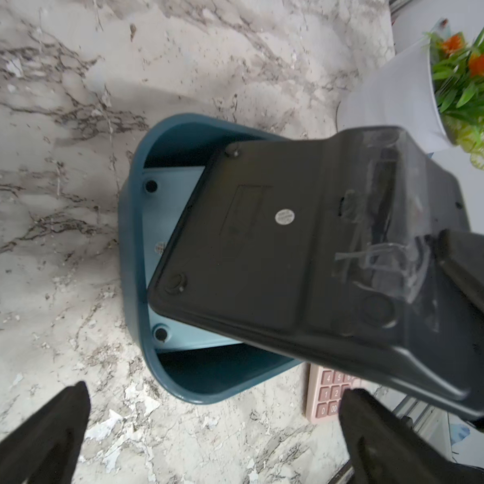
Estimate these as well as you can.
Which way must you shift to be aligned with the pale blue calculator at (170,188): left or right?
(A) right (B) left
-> B
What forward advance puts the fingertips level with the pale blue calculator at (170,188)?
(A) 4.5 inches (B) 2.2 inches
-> A
